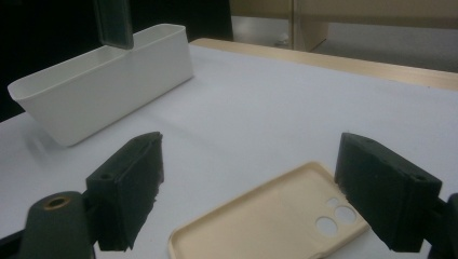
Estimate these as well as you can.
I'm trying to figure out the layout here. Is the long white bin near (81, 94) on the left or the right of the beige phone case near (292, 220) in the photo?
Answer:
Left
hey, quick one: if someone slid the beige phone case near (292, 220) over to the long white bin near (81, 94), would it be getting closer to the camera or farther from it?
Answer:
Farther
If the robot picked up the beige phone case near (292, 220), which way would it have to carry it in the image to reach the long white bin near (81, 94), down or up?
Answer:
Up
